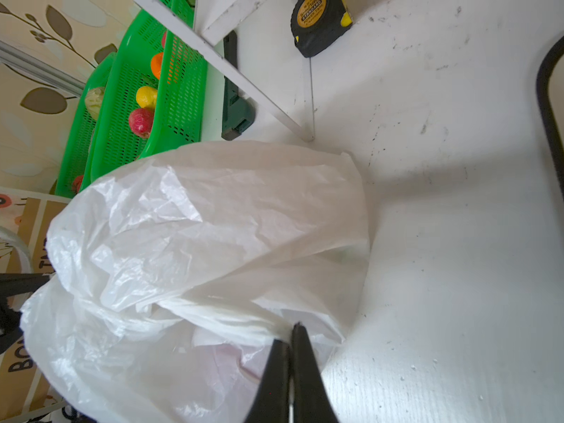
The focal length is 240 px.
Prompt: At what distance from the camera does the tape measure seen at <322, 25> appear? [inches]
Response: Approximately 11 inches.

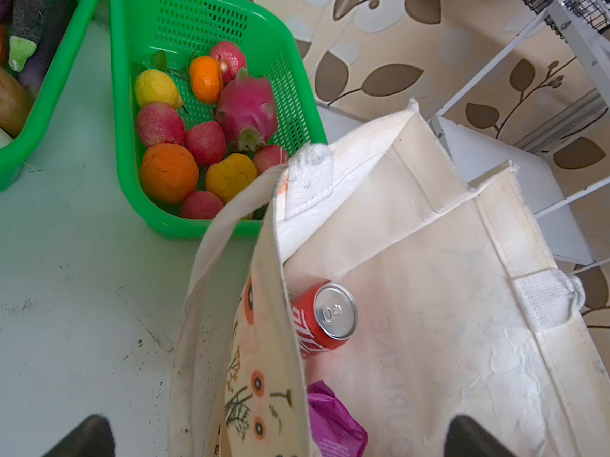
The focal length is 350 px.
Prompt: At what distance from the camera does pixel <295, 223> appear? [inches]
Response: Approximately 8 inches.

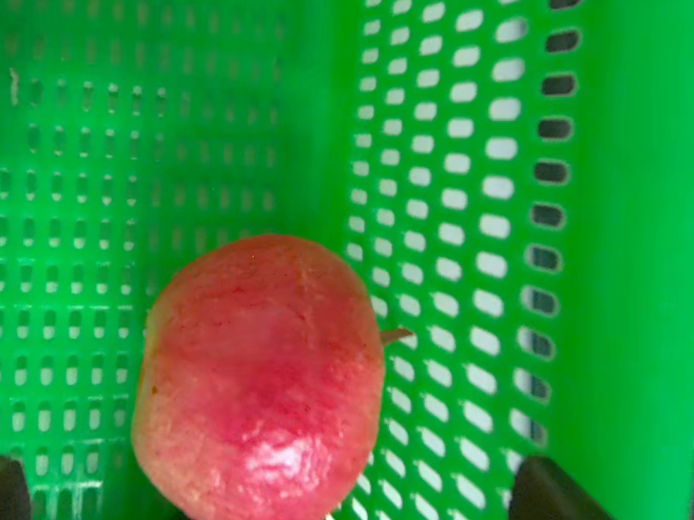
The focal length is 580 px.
Prompt: At what distance from the camera does the red apple seen at <258, 390> appear? [inches]
Response: Approximately 5 inches.

